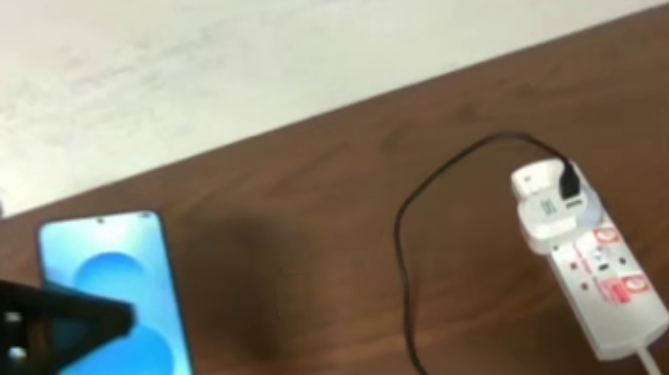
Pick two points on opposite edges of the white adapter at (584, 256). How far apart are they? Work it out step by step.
True size ≈ 7.0 cm
Edge pixels: (555, 275), (620, 235)
Size in pixels = √((620 − 555)² + (275 − 235)²) = 76 px
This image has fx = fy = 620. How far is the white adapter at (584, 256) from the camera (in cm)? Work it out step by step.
Depth = focal length × true size ÷ size in pixels = 620 × 7.0 ÷ 76 = 57.1 cm
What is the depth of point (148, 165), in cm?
75.8
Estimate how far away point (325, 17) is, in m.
0.669
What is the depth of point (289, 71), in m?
0.707
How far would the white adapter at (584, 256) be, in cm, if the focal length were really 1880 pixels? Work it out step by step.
Depth = focal length × true size ÷ size in pixels = 1880 × 7.0 ÷ 76 = 173.2 cm
